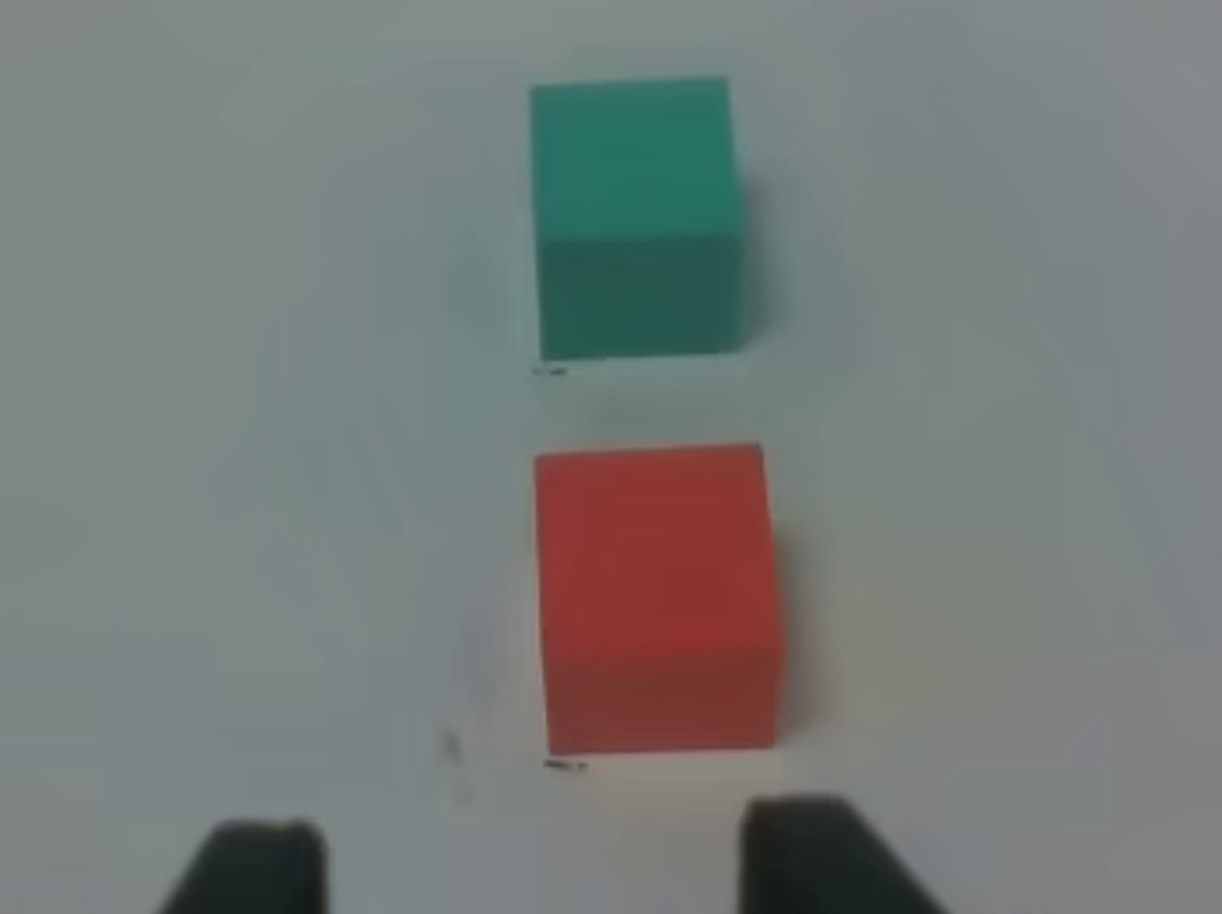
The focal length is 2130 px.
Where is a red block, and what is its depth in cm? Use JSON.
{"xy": [660, 569], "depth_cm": 35.4}
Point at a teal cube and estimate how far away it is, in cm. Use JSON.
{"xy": [635, 180], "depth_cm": 40.3}
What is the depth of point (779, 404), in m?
0.42
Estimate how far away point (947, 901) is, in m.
0.36
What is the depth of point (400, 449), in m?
0.42
